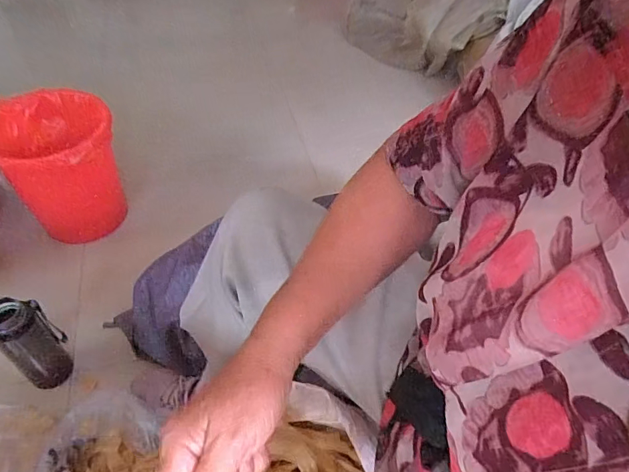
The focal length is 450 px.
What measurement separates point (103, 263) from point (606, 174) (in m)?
1.04

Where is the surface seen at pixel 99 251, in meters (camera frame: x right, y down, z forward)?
(-0.498, 0.037, 1.021)

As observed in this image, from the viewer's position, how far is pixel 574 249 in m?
0.21

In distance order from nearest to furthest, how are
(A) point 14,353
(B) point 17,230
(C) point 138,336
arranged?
1. (A) point 14,353
2. (C) point 138,336
3. (B) point 17,230

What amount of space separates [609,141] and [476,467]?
0.17 metres

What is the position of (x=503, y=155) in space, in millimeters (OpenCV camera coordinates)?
(107, -46, 257)

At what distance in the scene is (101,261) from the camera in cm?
102.4

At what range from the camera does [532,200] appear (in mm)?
252

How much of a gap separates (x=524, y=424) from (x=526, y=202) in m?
0.12

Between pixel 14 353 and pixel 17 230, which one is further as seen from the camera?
pixel 17 230

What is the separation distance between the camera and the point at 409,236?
0.36 metres

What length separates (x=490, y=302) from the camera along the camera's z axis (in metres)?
0.25

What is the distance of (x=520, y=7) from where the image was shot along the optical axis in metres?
1.33

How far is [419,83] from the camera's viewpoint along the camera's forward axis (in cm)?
152.2

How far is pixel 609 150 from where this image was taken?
0.20 m

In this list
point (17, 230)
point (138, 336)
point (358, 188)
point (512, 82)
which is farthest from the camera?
point (17, 230)

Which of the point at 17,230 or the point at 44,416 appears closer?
the point at 44,416

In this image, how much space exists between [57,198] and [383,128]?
3.617ft

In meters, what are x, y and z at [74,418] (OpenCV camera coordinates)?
(-0.357, 0.271, 0.651)

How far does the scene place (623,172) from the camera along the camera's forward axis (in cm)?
19.2

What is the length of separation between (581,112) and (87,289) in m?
1.03

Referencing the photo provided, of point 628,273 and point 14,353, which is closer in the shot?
point 628,273

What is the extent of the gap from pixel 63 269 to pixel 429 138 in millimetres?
921
